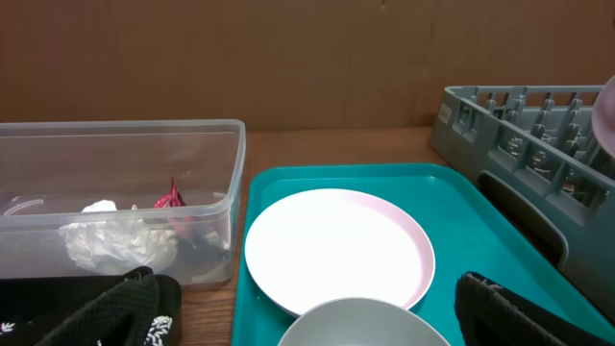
From the fingertips, the distance to the plate near [338, 246] comes to 9.5 inches.
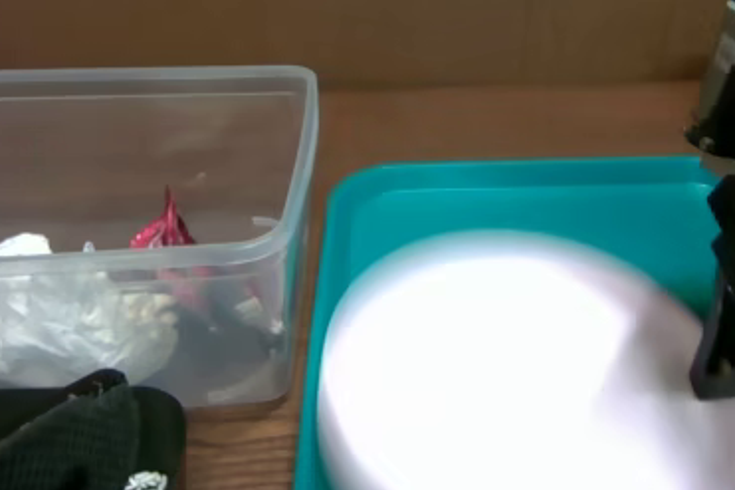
From the fingertips, the distance to the white tissue wad near [42, 328] comes to 8.5 inches.
